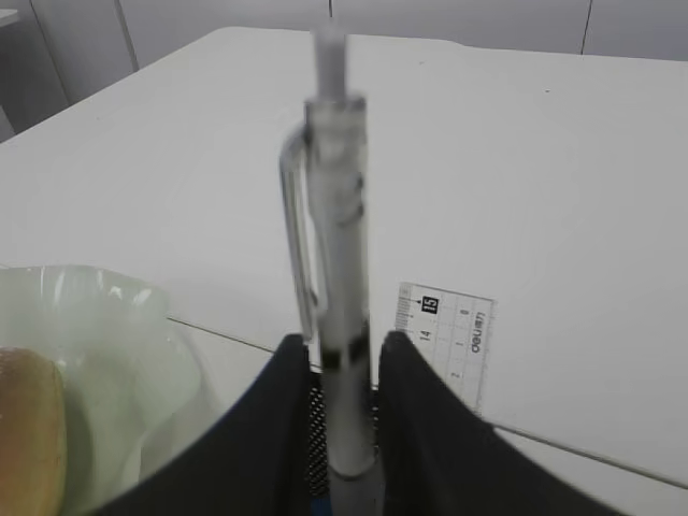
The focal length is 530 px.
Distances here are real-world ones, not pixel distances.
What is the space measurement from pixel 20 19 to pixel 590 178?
4.712ft

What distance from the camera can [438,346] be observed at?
15.9 cm

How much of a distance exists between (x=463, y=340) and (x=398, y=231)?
268 mm

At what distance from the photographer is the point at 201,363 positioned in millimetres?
326

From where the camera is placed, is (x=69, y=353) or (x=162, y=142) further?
(x=162, y=142)

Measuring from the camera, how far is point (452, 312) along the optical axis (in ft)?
0.512

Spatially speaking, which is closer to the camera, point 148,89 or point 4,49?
point 148,89

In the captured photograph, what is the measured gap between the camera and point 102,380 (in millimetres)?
313

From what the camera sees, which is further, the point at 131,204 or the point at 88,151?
the point at 88,151

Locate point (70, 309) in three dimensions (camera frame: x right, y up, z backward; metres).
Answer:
(-0.170, -0.044, -0.329)

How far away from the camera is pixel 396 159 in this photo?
517 mm

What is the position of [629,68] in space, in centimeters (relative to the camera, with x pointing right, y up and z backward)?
(34.5, 20.6, -64.8)

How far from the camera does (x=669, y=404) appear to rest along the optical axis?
0.910ft

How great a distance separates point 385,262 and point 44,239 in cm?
29.4

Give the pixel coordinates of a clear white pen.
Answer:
(339, 301)

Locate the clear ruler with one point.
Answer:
(446, 342)

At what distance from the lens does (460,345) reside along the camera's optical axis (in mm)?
156

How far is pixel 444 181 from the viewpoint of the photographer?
1.569 feet

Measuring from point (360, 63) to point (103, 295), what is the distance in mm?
535
